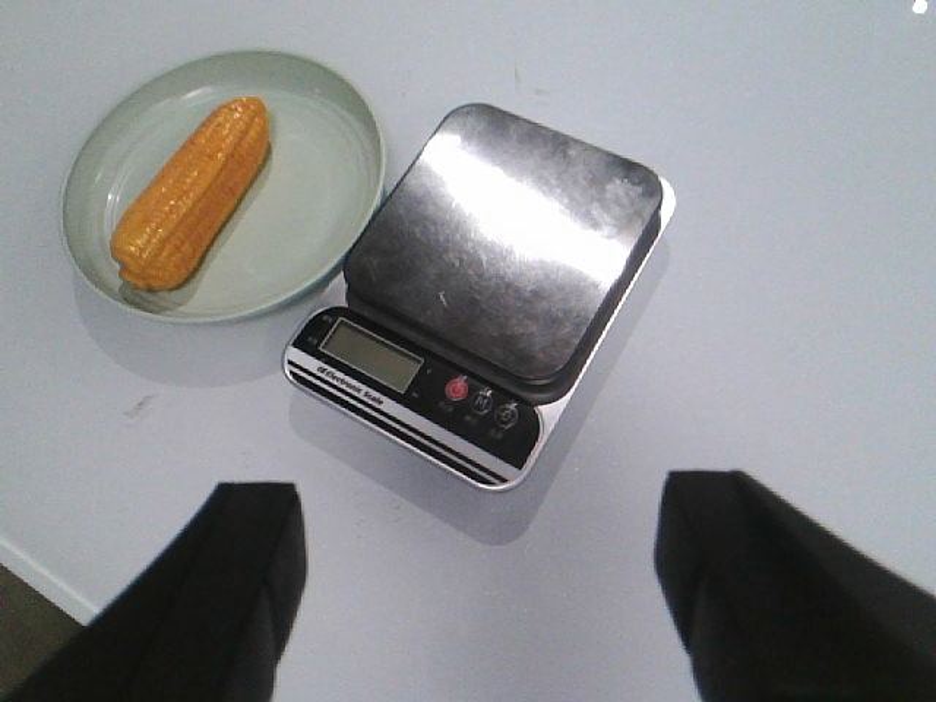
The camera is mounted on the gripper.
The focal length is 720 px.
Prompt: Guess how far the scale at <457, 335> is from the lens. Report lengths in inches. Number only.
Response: 14.4

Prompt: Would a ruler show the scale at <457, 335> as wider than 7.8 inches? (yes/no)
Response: No

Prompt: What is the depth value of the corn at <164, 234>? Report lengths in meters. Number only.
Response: 0.401

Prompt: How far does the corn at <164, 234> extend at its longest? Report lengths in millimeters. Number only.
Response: 133

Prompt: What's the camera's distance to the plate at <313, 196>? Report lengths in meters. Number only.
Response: 0.449

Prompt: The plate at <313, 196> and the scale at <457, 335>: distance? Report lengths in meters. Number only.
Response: 0.150

